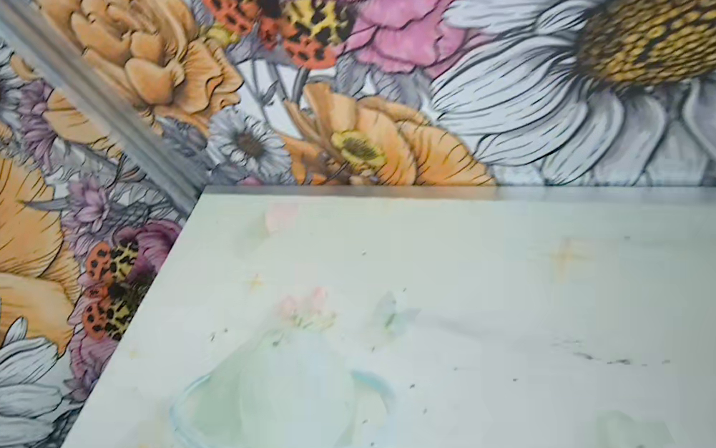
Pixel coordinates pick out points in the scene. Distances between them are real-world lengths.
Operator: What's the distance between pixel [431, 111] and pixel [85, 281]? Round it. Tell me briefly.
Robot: Straight-line distance, pixel [431, 111] to pixel [85, 281]: 0.53m.
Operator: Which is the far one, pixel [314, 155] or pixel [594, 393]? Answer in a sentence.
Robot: Between pixel [314, 155] and pixel [594, 393], the one lying at greater depth is pixel [314, 155].
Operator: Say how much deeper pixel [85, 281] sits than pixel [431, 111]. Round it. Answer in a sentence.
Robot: The depth of pixel [85, 281] exceeds that of pixel [431, 111] by 0.19m.
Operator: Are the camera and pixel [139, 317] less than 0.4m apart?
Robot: no
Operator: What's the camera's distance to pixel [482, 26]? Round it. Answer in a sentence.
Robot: As far as I can tell, pixel [482, 26] is 0.37m from the camera.
